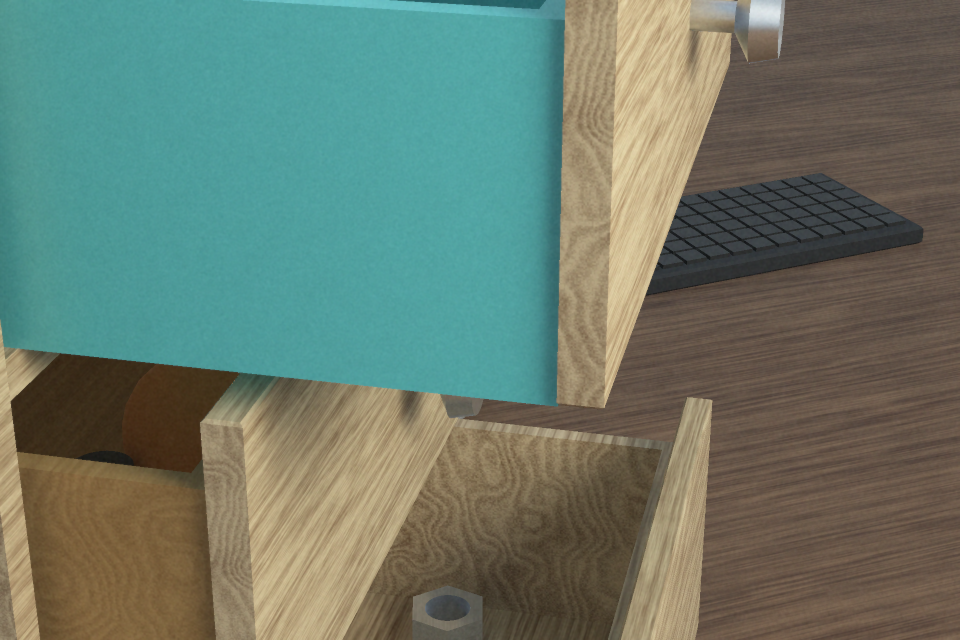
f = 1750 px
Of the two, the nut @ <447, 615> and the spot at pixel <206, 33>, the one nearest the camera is the spot at pixel <206, 33>.
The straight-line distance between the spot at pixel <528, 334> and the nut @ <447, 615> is 40.9 centimeters.
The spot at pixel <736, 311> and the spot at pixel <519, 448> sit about 42.4 centimeters from each other.
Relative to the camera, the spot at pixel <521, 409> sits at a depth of 105.2 centimeters.
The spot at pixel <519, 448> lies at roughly 79.4 centimeters from the camera.
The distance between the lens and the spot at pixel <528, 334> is 43.3 centimeters.
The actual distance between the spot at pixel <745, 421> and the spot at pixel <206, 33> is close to 67.0 centimeters.
